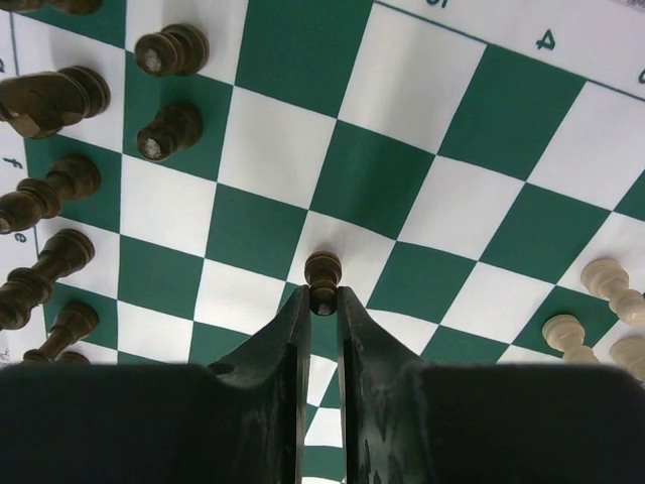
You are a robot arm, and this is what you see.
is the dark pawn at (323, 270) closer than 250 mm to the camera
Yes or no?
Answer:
Yes
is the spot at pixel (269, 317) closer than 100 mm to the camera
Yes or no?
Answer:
No
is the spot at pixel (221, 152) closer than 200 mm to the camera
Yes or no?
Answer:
Yes
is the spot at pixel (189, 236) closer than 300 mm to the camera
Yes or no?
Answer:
Yes
